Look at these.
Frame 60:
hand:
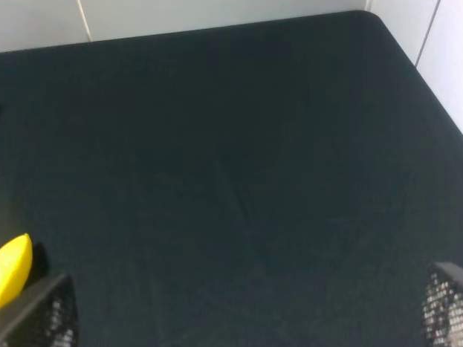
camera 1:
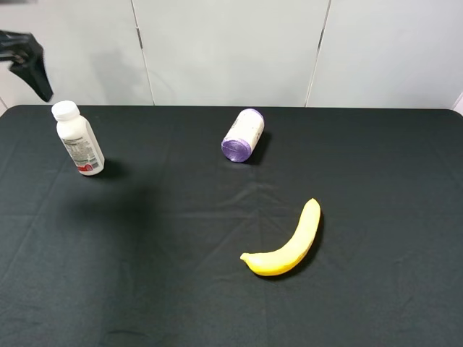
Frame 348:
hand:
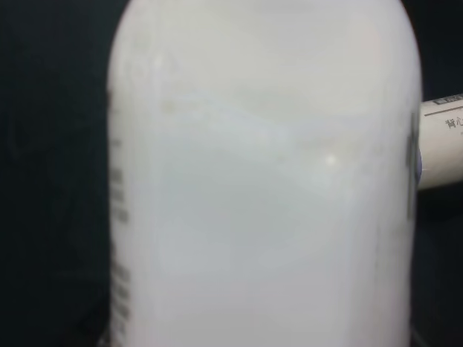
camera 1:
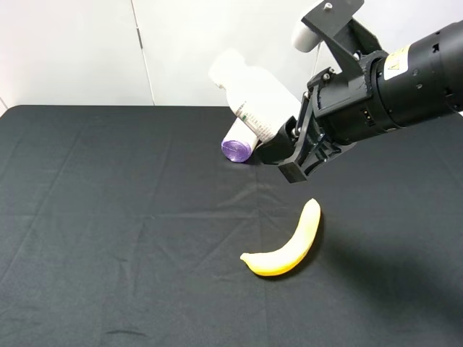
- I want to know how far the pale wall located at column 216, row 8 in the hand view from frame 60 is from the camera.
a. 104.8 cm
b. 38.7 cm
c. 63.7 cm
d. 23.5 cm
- c
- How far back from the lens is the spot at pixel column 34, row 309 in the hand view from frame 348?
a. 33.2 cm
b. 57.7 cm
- a
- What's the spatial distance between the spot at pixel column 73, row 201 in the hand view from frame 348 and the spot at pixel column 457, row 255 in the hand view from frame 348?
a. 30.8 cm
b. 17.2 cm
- a
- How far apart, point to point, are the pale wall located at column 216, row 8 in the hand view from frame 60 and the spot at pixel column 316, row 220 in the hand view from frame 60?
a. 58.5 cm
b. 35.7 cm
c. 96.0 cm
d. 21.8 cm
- b
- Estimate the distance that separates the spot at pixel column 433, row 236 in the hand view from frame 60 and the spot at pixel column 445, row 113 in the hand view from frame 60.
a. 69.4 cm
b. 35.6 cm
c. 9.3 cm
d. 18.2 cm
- d
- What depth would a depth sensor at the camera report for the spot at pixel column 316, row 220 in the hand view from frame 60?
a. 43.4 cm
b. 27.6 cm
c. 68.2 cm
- a
